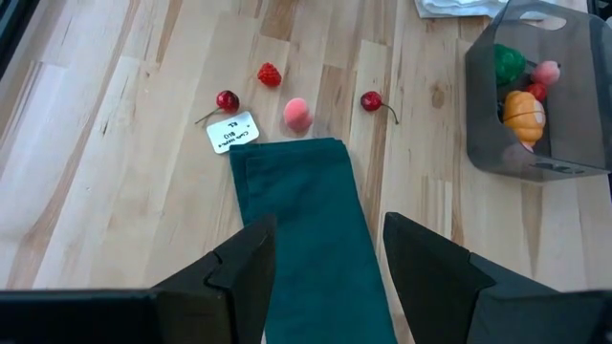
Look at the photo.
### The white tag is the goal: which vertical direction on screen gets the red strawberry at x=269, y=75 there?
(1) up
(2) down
(2) down

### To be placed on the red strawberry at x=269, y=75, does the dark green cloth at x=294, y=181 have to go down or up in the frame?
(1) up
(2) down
(1) up

